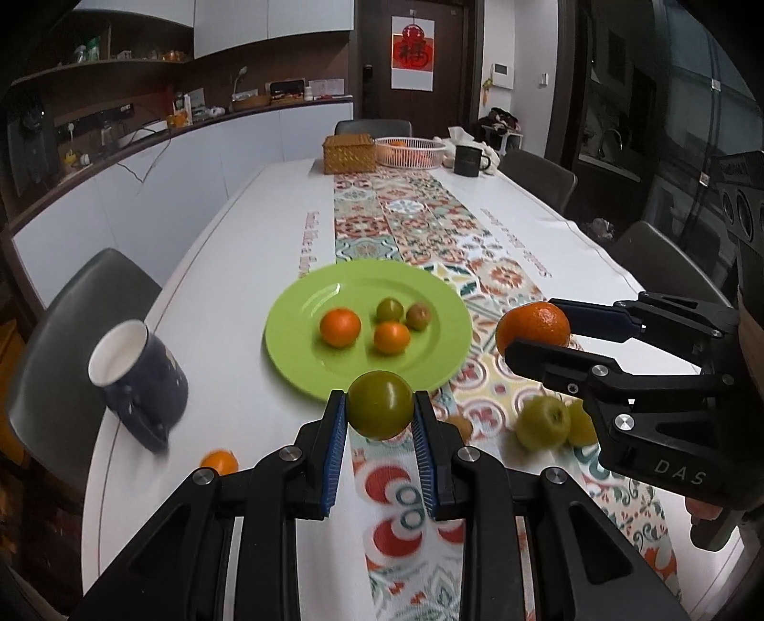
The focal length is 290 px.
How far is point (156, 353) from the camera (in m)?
0.203
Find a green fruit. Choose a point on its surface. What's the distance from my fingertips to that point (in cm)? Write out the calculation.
Where the fingertips would meet: pixel (378, 401), depth ≈ 13.1 cm
Green fruit: pixel (380, 405), depth ≈ 10.7 cm
Forward = object depth − fingertip depth = 10.7 − 13.1 = -2.4 cm
Right of the fingertips ≈ 0.1 cm
Down from the fingertips ≈ -0.5 cm
Straight-line distance = √(forward² + right² + down²) = √((-2.4)² + 0.1² + (-0.5)²) = 2.5 cm
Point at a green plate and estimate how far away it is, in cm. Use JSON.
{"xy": [296, 344], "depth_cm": 29.1}
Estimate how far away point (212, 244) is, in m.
0.487
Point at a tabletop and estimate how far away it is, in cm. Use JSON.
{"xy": [229, 268], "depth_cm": 42.2}
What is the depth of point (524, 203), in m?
0.671
